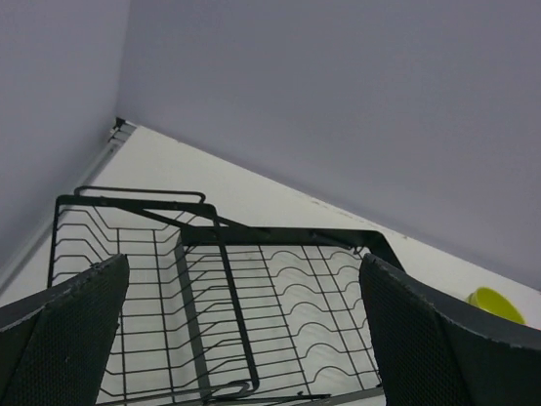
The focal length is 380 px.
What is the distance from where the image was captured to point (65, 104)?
1.876 feet

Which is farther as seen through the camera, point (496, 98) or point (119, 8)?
point (496, 98)

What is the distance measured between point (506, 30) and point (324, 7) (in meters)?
0.299

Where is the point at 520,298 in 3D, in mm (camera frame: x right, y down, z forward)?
(593, 226, 899)

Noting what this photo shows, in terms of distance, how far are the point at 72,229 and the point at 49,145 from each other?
132 mm

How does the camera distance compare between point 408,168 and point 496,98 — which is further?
point 408,168

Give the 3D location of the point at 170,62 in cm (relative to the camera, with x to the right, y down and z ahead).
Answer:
(-19.3, -26.9, 73.6)

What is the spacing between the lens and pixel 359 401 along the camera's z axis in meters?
0.558

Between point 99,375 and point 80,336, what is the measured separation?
20 millimetres

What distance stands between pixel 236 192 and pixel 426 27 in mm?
447

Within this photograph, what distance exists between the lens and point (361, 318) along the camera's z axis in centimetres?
64.4

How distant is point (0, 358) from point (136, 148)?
0.732 metres

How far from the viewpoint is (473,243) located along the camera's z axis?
3.003 feet

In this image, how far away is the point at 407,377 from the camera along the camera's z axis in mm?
97

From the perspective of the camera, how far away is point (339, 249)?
0.749 meters

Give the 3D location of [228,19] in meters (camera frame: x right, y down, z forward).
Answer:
(-0.075, -0.323, 0.677)

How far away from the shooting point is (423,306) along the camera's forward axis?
0.090m

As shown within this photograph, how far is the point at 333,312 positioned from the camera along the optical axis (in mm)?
630

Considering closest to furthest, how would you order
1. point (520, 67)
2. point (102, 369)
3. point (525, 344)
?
point (525, 344) < point (102, 369) < point (520, 67)

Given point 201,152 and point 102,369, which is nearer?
point 102,369

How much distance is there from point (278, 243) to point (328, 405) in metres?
0.283

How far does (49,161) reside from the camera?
58.7 cm

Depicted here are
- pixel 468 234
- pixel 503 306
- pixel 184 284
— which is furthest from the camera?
pixel 468 234
